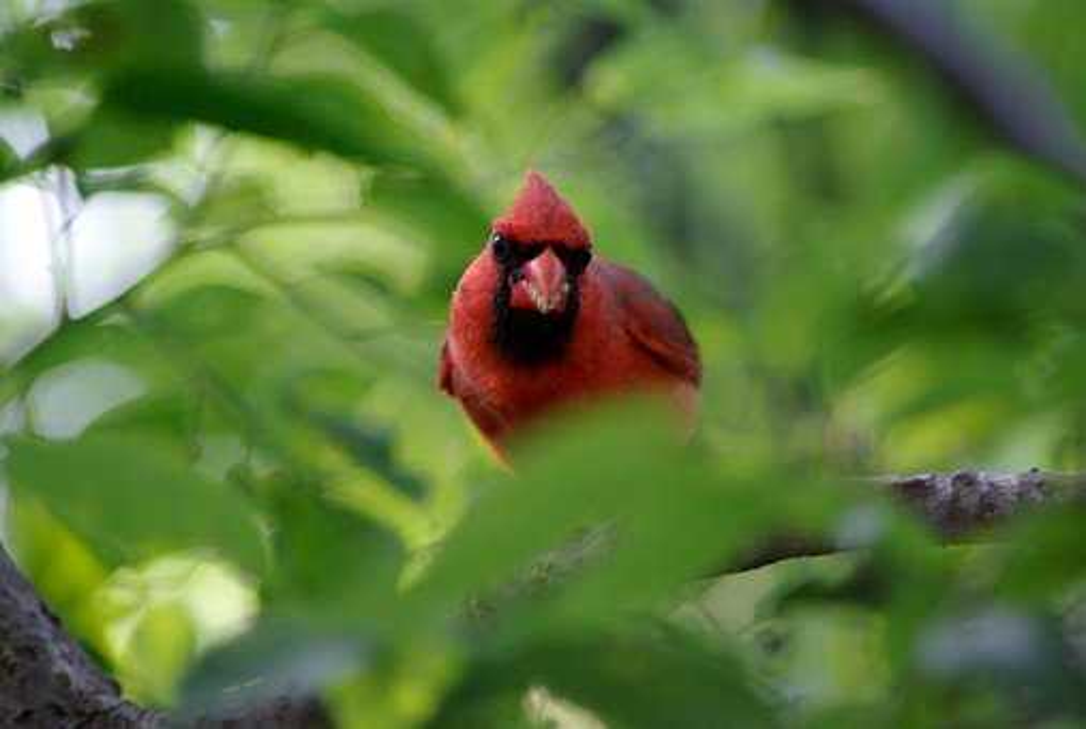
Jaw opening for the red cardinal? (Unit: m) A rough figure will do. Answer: about 0.07 m
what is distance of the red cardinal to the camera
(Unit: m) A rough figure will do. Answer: about 0.84 m
